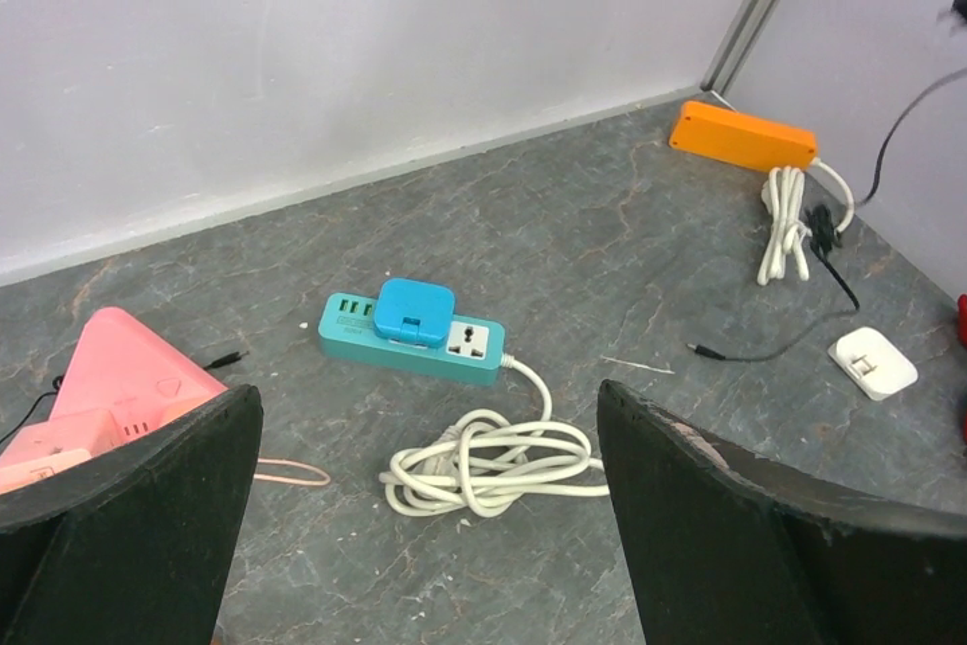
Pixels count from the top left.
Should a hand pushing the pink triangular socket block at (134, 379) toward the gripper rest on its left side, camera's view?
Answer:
yes
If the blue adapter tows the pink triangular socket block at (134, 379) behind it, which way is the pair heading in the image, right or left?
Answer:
right
